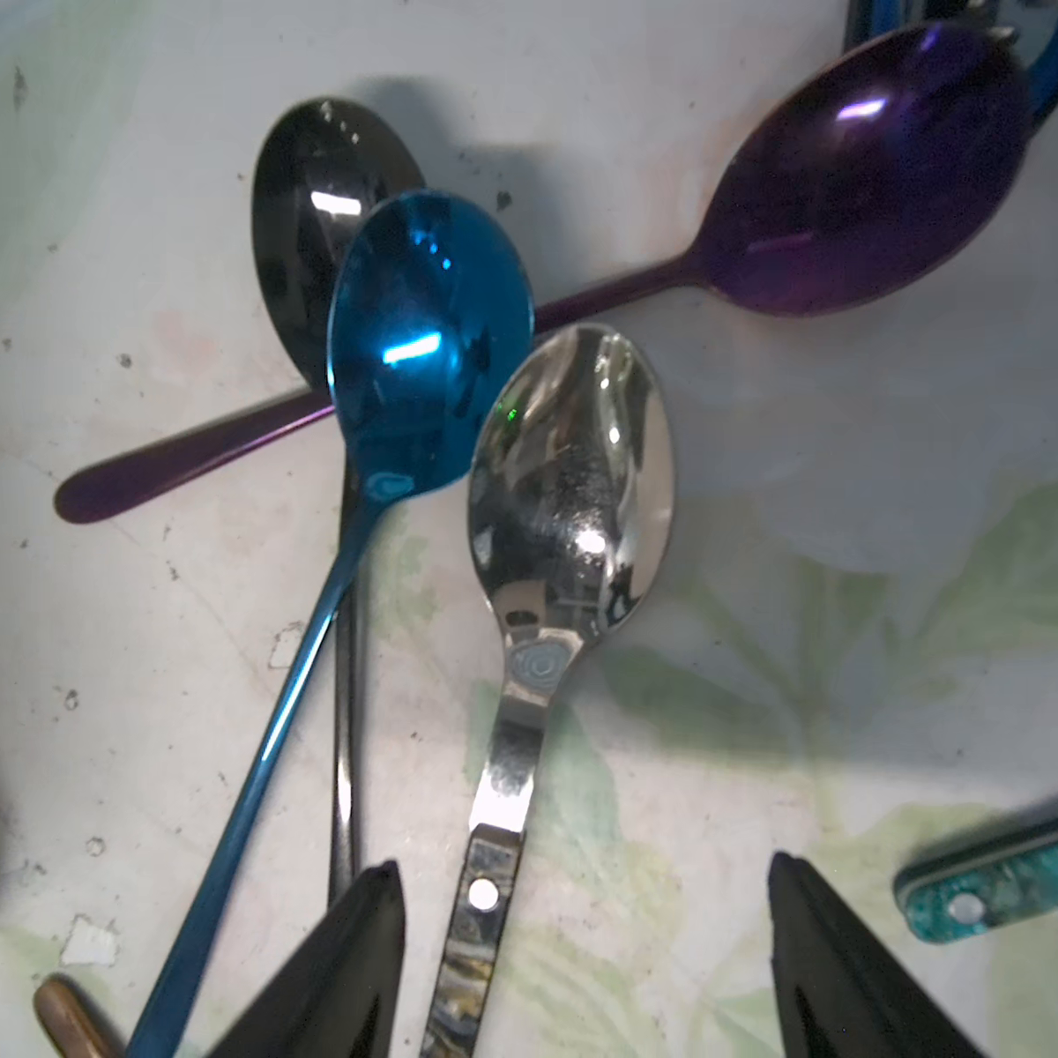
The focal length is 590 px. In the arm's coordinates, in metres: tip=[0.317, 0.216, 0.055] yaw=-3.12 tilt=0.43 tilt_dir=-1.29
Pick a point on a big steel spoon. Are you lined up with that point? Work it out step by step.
Big steel spoon: pixel (570, 487)
Spot straight below the gripper: (587, 771)
Gap right in the picture ≈ -0.001 m
Gap up in the picture ≈ 0.059 m
Picture right, in the arm's axes = (cos(yaw), sin(yaw)) = (cos(-3.12), sin(-3.12)) = (-1.000, -0.022)
Picture up, in the arm's axes = (-sin(yaw), cos(yaw)) = (0.022, -1.000)
Move = gap right × picture right + gap up × picture up = -0.001 × (-1.000, -0.022) + 0.059 × (0.022, -1.000) = (0.002, -0.059) m
Goal = tip + move = (0.317, 0.216) + (0.002, -0.059) = (0.319, 0.157) m
Distance to move = √(0.002² + (-0.059)²) = 0.059 m
Lined up (within 0.02 m)? 0.059 ≥ 0.02, so no
